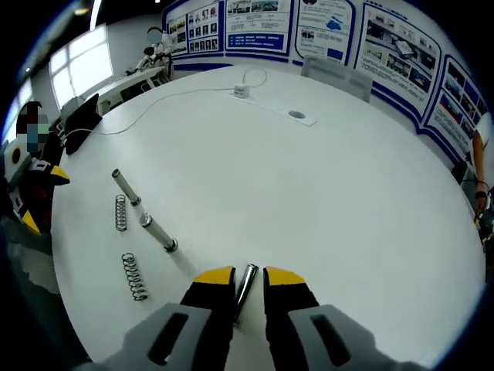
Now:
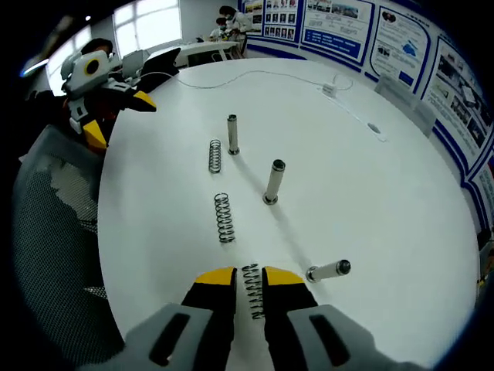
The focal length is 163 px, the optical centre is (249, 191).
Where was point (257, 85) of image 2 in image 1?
[165, 113]
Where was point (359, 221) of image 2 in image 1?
[283, 237]
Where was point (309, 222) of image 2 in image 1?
[215, 259]
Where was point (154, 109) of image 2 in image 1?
[68, 181]
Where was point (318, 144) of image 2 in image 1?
[222, 161]
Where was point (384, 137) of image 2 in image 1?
[310, 121]
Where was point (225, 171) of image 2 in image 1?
[131, 226]
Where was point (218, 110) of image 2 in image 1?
[125, 157]
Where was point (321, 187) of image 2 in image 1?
[226, 212]
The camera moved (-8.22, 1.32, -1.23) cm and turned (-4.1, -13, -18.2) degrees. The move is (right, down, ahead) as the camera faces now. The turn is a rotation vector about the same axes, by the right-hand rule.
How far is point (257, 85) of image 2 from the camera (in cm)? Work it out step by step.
Same point in image 1: (165, 113)
Lens distortion: too large to triangulate
Depth by eye: about 37.6 cm
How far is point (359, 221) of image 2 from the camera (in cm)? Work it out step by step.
Same point in image 1: (283, 237)
Lens distortion: too large to triangulate
Depth by eye: about 17.0 cm
